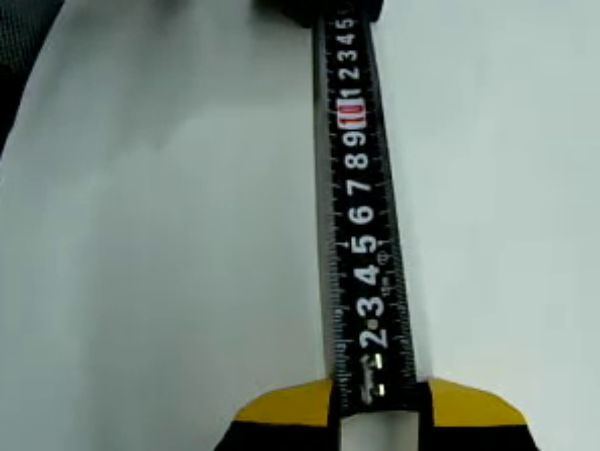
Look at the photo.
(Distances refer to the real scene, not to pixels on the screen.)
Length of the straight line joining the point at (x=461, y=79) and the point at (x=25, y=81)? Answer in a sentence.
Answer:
The real-world distance between the point at (x=461, y=79) and the point at (x=25, y=81) is approximately 0.256 meters.
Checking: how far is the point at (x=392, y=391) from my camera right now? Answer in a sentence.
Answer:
The distance from the camera to the point at (x=392, y=391) is 0.109 meters.
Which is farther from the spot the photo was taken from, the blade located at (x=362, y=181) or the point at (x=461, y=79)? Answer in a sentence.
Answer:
Comparing the blade located at (x=362, y=181) with the point at (x=461, y=79), the object at greater depth is the point at (x=461, y=79).
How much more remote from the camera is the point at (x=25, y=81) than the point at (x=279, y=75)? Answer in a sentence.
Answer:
The depth gap between the point at (x=279, y=75) and the farther point at (x=25, y=81) is 0.042 meters.
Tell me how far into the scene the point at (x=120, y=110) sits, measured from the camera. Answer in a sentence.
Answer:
Looking through the camera, the point at (x=120, y=110) is about 0.195 meters away.
